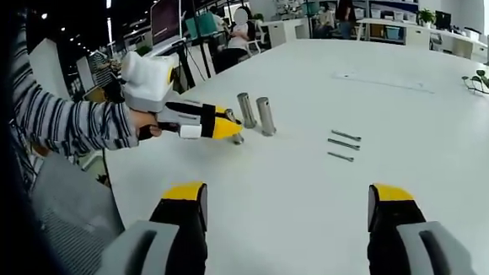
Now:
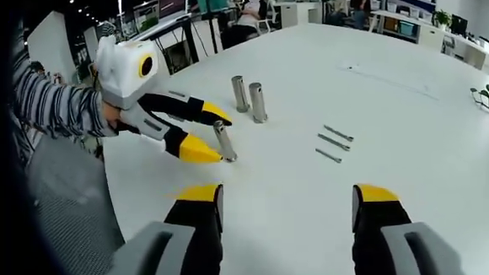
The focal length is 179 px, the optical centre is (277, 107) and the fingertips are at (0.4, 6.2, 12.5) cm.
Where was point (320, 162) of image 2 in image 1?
[333, 164]
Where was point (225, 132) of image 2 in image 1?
[241, 144]
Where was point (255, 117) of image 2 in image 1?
[264, 131]
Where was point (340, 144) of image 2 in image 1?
[350, 145]
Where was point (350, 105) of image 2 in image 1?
[352, 110]
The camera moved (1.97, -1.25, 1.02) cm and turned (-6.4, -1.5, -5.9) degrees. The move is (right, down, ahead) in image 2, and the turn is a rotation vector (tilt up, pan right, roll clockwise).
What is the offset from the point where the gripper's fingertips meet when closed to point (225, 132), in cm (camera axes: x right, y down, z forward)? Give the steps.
Match in image 1: (241, 144)
Lens distortion: small
Corrected for the turn = (241, 144) rotated by (6.4, 1.5, 5.9) degrees = (244, 120)
Shift in x = 244 - 225 = 19 px
Pixels from centre = 244 - 277 = -33 px
Depth = (focal length · move right - pixels from centre · move ahead) / shift = (179 · 1.97 - (-33) · 1.02) / 19 = (352.63 - (-33.66)) / 19 = 386.29 / 19 = 20.3 cm
Right of the camera ≈ -6.2 cm
Down from the camera ≈ 3.0 cm
Offset = (right, down, depth) - fingertips = (-6.2, 3.0, 20.3) - (0.4, 6.2, 12.5) = (-6.6, -3.2, 7.8) cm
Between the fingers? no
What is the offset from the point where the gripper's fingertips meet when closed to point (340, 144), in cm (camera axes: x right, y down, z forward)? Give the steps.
Match in image 1: (350, 145)
Lens distortion: too large to triangulate
Depth by eye ≈ 23.6 cm
Right of the camera ≈ 8.7 cm
Down from the camera ≈ 5.2 cm
Offset = (right, down, depth) - fingertips = (8.7, 5.2, 23.6) - (0.4, 6.2, 12.5) = (8.3, -1.0, 11.1) cm
Between the fingers? no
